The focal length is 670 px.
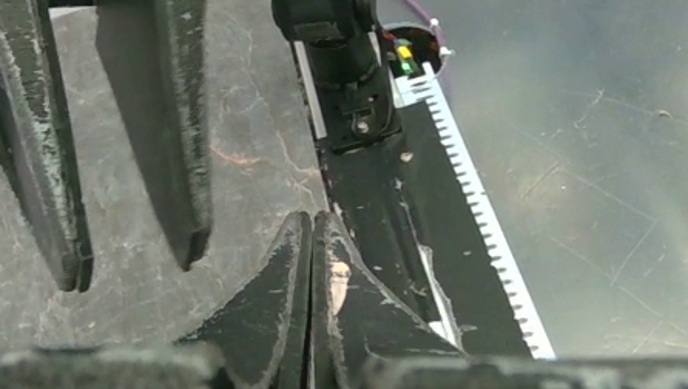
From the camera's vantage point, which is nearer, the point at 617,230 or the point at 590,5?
the point at 617,230

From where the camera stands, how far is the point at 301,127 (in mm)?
659

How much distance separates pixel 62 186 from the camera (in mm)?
110

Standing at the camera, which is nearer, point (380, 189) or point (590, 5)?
point (380, 189)

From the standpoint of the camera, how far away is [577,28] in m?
0.659

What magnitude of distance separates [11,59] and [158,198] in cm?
4.0

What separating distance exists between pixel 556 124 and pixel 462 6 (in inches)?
7.39

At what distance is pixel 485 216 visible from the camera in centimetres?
56.1

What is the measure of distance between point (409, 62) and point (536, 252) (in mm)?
243

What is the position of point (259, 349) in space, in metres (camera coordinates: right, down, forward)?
(-0.010, 0.018, 0.080)

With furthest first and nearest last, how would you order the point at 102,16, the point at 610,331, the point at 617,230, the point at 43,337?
the point at 43,337
the point at 617,230
the point at 610,331
the point at 102,16

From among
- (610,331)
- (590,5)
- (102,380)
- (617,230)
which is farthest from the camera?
(590,5)

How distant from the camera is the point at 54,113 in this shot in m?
0.108

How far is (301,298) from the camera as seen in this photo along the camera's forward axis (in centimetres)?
9.9

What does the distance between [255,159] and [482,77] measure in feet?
0.769

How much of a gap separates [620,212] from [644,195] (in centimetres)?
2.5

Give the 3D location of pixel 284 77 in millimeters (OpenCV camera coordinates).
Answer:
(-64, -125, 702)

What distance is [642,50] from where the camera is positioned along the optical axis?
628 millimetres

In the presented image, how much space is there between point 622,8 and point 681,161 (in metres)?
0.191

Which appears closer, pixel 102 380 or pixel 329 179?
pixel 102 380

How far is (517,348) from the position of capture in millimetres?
495

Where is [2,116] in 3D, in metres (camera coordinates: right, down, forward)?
(-0.068, -0.016, 0.129)

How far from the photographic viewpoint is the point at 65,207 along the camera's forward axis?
11.1 centimetres
